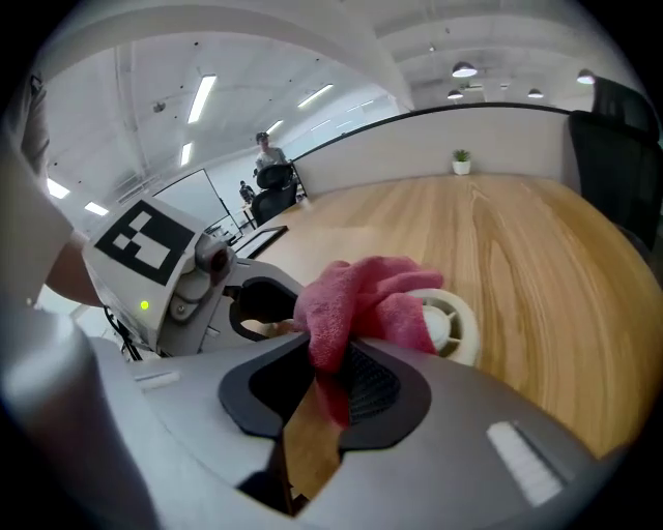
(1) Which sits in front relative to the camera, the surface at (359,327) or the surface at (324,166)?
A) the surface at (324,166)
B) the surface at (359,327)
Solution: B)
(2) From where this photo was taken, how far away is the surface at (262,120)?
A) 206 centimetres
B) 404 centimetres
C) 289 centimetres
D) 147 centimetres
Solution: B)
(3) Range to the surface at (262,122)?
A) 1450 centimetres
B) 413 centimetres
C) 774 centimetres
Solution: B)
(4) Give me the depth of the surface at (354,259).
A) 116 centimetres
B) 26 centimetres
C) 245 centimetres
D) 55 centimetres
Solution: B)
